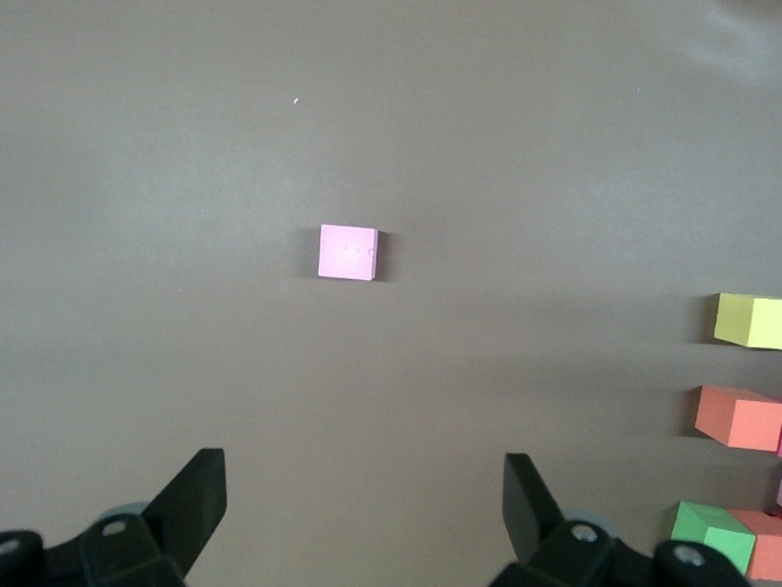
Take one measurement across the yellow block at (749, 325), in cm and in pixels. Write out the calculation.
Physical span ≈ 5.9 cm
Edge pixels: (747, 346), (752, 297)
Span in pixels = √((752 − 747)² + (346 − 297)²) = 49 px
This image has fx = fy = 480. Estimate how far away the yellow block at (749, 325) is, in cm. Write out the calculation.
Distance from the camera = focal length × physical span ÷ span in pixels = 480 × 5.9 ÷ 49 = 57.8 cm
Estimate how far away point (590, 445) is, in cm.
63.2
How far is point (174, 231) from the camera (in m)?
0.605
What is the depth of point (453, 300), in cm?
61.2
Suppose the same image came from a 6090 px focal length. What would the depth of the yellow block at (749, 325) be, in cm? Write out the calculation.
Distance from the camera = focal length × physical span ÷ span in pixels = 6090 × 5.9 ÷ 49 = 733.3 cm
